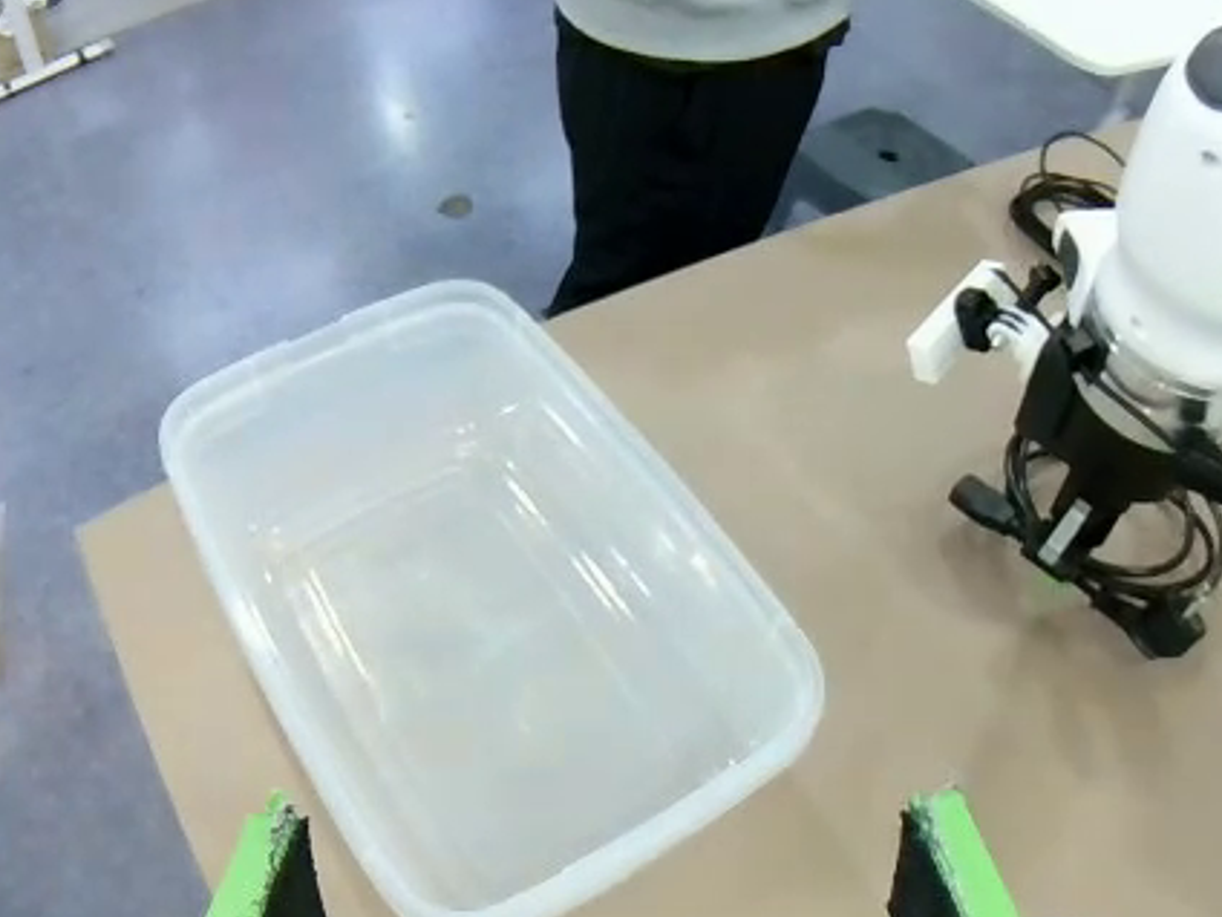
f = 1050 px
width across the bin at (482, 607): 8.5 inches
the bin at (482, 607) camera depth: 23.0 inches
